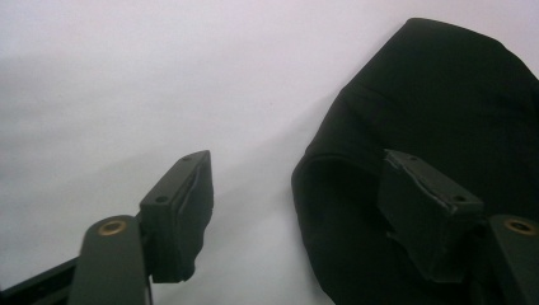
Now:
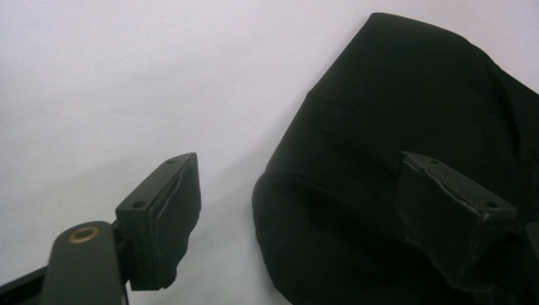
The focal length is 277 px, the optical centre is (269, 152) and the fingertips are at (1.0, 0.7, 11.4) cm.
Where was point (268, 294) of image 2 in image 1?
[310, 282]
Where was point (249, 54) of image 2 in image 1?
[288, 51]
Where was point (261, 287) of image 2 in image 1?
[303, 277]
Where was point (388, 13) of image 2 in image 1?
[426, 18]
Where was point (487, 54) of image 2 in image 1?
[520, 58]
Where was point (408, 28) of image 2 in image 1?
[444, 33]
